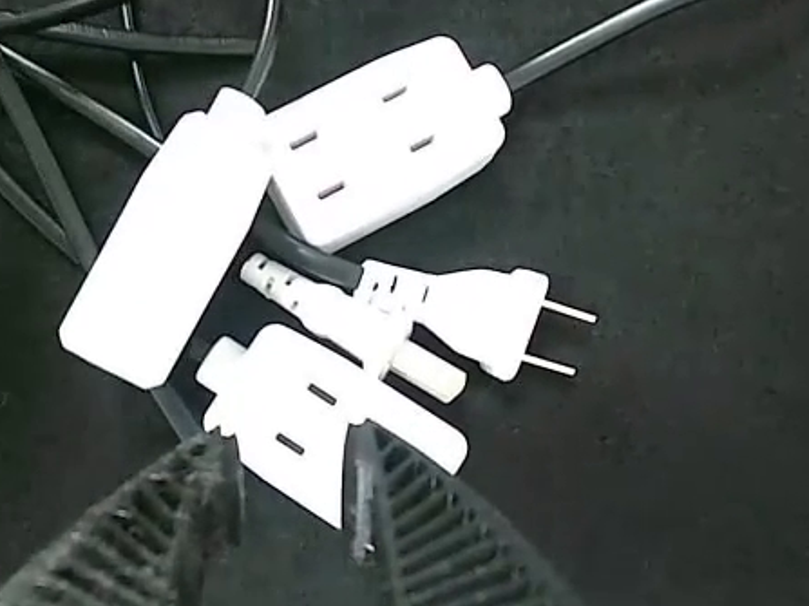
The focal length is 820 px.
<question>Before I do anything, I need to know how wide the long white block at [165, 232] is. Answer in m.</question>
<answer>Side to side, the width of the long white block at [165, 232] is about 0.021 m.</answer>
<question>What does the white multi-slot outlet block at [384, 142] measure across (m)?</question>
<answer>Measured across, the white multi-slot outlet block at [384, 142] comes to 0.031 m.</answer>
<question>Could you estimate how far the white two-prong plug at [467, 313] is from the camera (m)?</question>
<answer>In camera coordinates, the white two-prong plug at [467, 313] has a depth of 0.171 m.</answer>
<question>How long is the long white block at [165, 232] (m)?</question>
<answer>From one end to the other, the long white block at [165, 232] is roughly 0.057 m.</answer>
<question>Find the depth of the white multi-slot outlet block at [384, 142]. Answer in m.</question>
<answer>The estimated depth of the white multi-slot outlet block at [384, 142] from the camera is 0.170 m.</answer>
